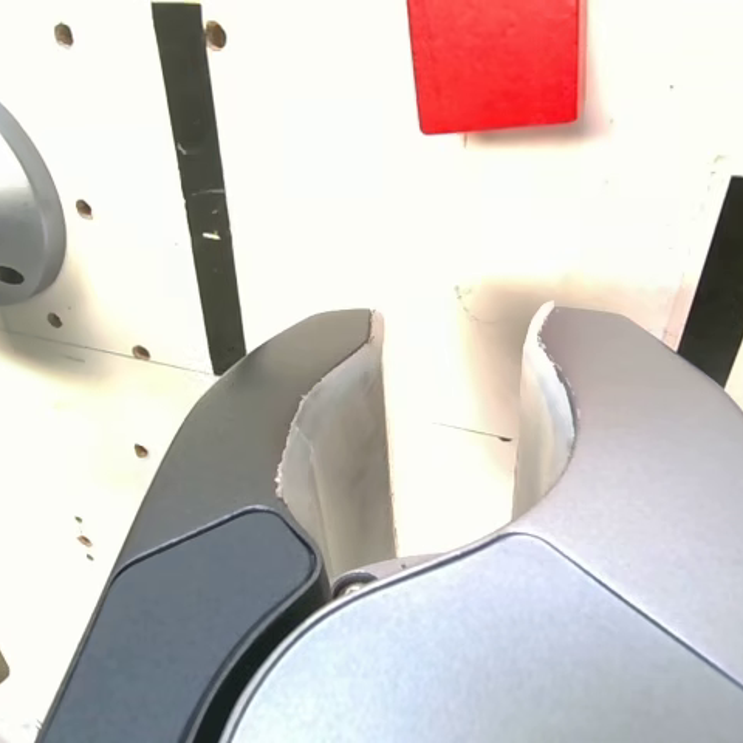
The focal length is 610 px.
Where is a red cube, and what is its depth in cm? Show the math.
Position in the image: (493, 64)
Opposite edges: (414, 68), (584, 68)
Size in pixels = 584 - 414 = 170 px
Real size ≈ 4.1 cm
Distance from the camera = focal length · real size / size in pixels = 610 · 4.1 / 170 = 14.7 cm
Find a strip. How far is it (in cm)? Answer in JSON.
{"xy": [205, 203], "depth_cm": 23.8}
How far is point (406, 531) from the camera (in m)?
0.293
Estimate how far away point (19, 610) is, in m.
0.491
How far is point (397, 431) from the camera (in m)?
0.264
